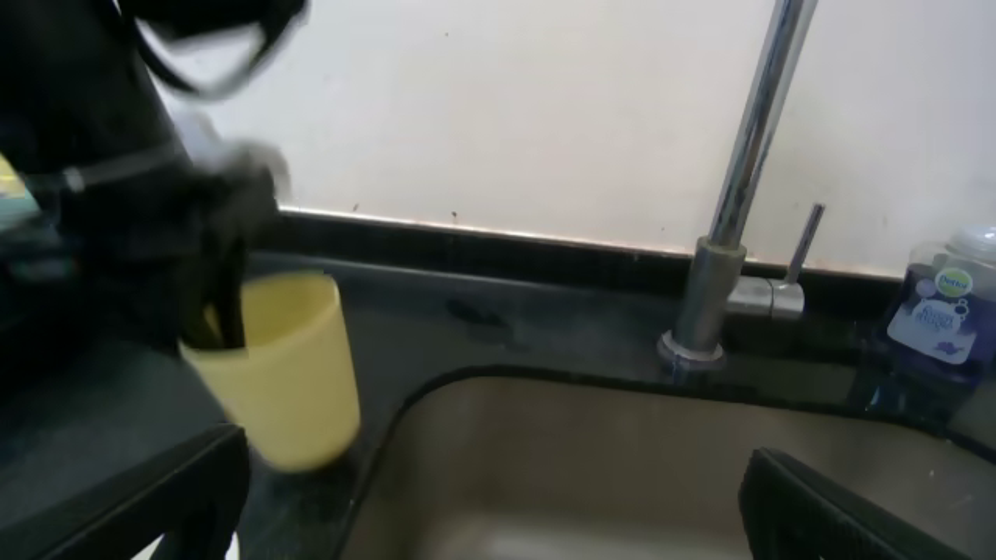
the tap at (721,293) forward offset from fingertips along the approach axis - 10.6 inches
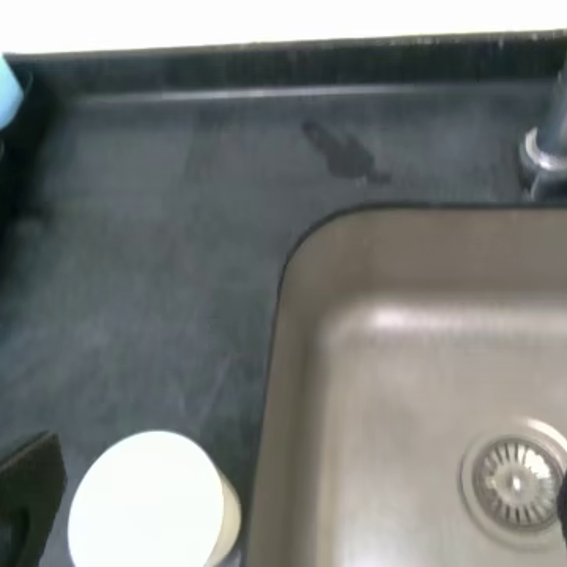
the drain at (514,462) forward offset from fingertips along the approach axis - 9.6 inches
